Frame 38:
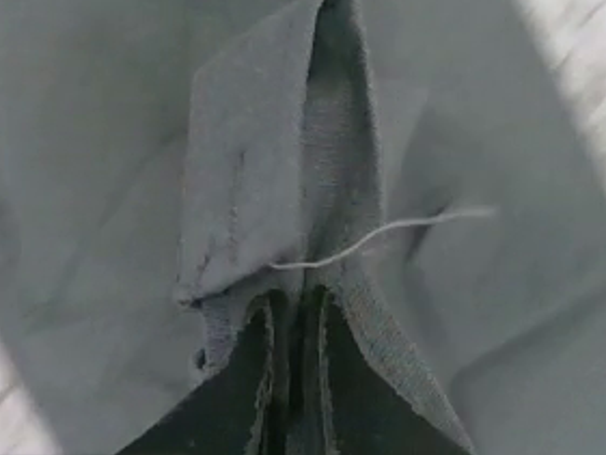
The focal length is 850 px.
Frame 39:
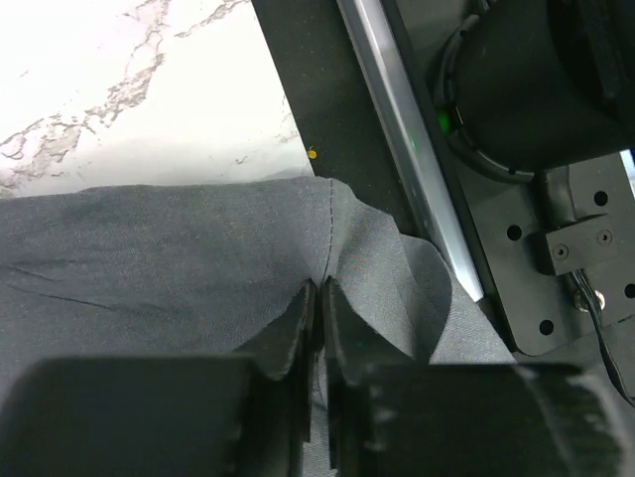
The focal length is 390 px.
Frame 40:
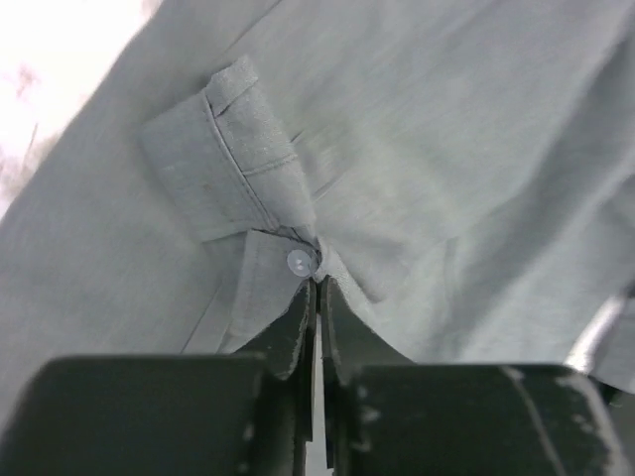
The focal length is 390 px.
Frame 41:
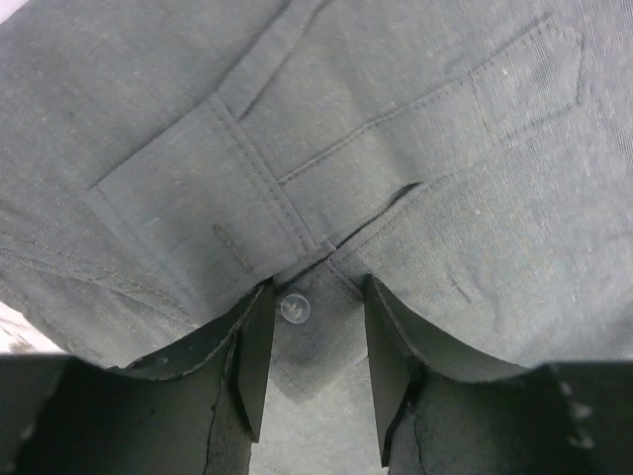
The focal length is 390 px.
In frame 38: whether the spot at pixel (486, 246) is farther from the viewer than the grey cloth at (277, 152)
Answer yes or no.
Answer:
Yes.
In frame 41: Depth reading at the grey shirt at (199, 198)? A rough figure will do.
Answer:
Around 13 cm.
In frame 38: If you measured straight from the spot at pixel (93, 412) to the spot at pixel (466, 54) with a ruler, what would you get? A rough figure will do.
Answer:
Approximately 23 cm.
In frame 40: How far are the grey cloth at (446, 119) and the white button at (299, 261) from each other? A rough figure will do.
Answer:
Close to 11 cm.
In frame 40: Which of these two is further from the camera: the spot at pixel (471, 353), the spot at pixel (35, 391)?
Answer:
The spot at pixel (471, 353) is further away.
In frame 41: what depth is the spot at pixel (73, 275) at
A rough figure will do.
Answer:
It's roughly 13 cm from the lens.
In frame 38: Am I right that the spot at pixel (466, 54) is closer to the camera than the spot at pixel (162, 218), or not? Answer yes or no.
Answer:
Yes.
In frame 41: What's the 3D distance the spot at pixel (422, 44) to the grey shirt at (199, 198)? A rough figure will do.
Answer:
The distance is about 8 cm.
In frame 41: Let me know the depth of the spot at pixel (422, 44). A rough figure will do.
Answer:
I'd say 11 cm.
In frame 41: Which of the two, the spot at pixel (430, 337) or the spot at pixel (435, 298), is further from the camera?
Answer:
Looks like the spot at pixel (435, 298).
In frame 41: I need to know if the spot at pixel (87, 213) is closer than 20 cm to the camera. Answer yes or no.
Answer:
Yes.
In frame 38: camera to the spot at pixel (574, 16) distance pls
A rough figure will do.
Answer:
About 28 cm from the camera.
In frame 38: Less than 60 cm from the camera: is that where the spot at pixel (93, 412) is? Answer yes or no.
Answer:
Yes.
